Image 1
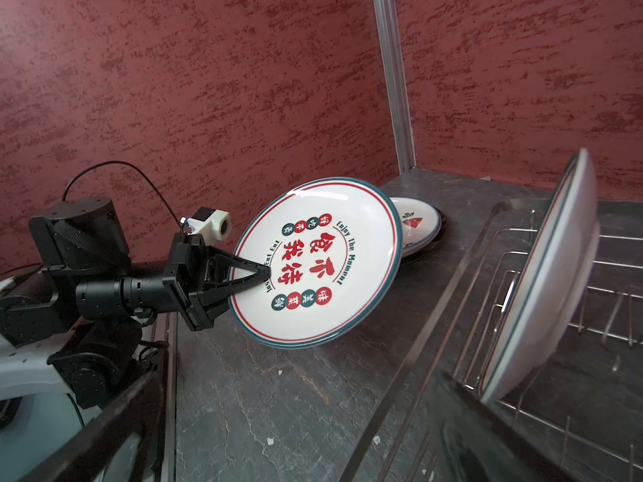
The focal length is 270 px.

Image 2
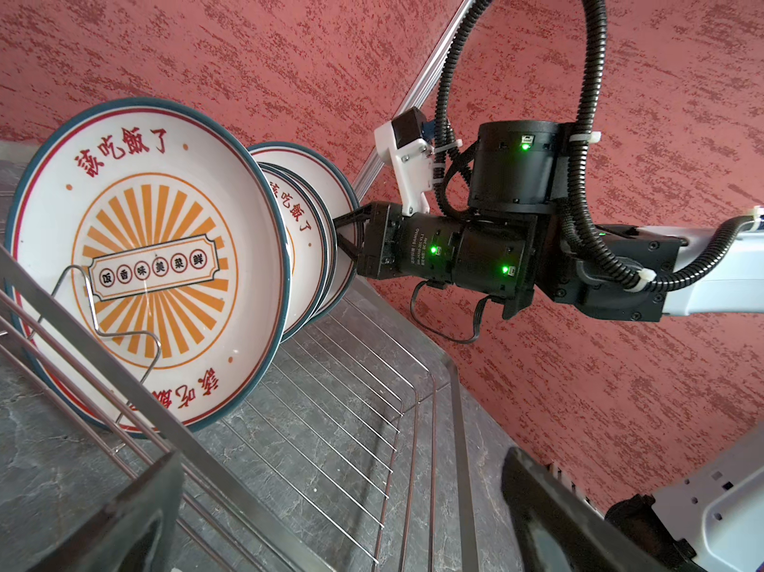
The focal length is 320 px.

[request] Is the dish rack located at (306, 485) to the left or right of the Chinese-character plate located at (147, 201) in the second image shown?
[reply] right
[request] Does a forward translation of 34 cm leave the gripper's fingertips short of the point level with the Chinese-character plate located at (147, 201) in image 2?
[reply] nope
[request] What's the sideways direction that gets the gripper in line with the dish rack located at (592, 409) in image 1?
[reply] right
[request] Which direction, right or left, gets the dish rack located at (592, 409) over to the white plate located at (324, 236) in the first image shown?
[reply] left
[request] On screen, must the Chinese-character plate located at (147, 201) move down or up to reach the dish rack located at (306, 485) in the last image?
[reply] down
